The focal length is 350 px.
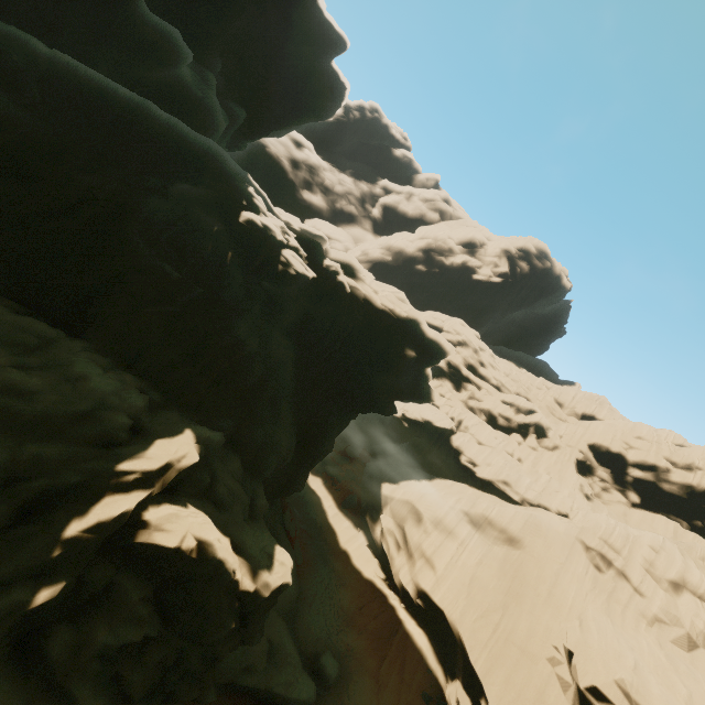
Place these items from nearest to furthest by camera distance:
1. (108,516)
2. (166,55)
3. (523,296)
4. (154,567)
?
(108,516) → (154,567) → (166,55) → (523,296)

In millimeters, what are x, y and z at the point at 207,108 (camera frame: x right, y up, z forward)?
(-10171, 17132, 24750)

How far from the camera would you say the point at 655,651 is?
19.1 meters

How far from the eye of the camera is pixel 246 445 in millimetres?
15766

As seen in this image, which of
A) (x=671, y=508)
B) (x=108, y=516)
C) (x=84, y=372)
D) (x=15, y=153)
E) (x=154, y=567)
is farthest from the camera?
(x=671, y=508)

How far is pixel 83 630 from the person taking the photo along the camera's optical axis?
28.5 ft

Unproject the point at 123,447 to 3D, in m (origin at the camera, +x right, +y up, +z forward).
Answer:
(-6.57, -2.74, 10.13)

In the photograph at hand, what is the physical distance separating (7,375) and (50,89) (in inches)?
410

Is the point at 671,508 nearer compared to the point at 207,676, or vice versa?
the point at 207,676

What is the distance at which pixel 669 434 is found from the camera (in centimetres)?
4022

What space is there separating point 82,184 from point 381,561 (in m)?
31.8

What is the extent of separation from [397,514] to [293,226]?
79.4 ft

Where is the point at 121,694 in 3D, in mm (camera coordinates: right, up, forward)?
(-5867, -8695, 8961)

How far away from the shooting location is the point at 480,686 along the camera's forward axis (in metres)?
19.2

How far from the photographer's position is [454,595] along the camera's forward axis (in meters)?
23.2

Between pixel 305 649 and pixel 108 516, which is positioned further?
pixel 305 649

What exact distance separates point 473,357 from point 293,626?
37.3m

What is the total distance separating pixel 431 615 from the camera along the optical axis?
2403 cm

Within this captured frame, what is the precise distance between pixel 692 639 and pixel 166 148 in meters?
37.3

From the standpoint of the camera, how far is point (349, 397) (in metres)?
23.1

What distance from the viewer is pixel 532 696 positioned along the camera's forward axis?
59.8 ft

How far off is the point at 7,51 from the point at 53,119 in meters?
2.80

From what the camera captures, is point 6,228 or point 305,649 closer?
point 6,228
